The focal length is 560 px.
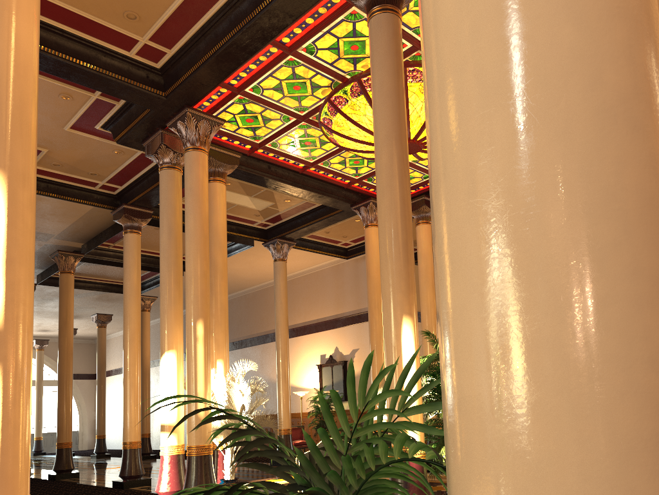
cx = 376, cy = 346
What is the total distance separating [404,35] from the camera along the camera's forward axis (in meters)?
7.38

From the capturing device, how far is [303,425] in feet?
63.4

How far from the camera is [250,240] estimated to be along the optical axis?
50.0 ft

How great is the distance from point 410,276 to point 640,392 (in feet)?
16.2

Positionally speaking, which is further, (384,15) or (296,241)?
(296,241)

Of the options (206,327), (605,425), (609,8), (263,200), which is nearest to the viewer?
(605,425)

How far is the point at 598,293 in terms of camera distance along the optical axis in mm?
655

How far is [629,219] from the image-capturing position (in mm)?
668

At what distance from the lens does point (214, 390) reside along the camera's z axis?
8.94 m

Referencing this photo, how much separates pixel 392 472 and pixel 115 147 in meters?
10.6

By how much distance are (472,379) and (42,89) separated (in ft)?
32.0

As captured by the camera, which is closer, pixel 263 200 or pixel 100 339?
pixel 263 200

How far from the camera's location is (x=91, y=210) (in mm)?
13147

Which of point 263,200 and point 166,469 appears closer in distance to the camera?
point 166,469

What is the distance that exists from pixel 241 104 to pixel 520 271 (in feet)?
30.4

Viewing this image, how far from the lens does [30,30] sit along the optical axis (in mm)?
3246

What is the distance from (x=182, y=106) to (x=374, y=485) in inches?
334

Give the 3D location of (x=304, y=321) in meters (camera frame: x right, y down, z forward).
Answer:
(-2.42, -0.91, 19.58)

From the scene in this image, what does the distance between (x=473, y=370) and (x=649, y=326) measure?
8.3 inches

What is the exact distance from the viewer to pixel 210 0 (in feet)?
21.8

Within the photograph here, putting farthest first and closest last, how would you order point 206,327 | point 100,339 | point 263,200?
point 100,339, point 263,200, point 206,327

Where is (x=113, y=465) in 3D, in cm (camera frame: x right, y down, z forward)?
(-842, 383, 1824)

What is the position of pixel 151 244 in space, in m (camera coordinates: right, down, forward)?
(-6.22, -2.85, 15.56)
